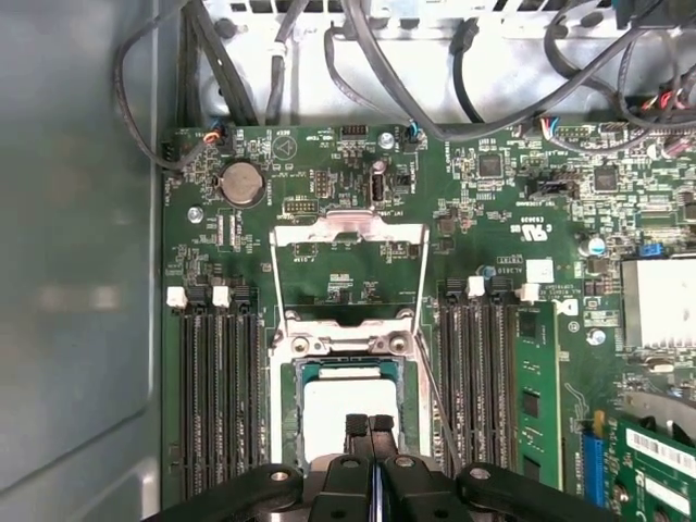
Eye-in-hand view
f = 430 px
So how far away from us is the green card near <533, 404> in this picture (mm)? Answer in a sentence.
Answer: The green card near <533, 404> sits 186 millimeters from the camera.
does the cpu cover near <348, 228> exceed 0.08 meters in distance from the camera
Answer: yes
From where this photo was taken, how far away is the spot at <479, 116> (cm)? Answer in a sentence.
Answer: The z-distance from the camera to the spot at <479, 116> is 21.7 centimeters.
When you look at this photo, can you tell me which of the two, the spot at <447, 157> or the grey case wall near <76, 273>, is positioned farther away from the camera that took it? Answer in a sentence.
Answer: Measured from the camera, the farther of the spot at <447, 157> and the grey case wall near <76, 273> is the spot at <447, 157>.
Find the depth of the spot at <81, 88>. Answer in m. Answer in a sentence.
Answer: From the lens, the spot at <81, 88> is about 0.151 meters away.
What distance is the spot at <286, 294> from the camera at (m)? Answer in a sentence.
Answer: The spot at <286, 294> lies at roughly 0.209 meters from the camera.
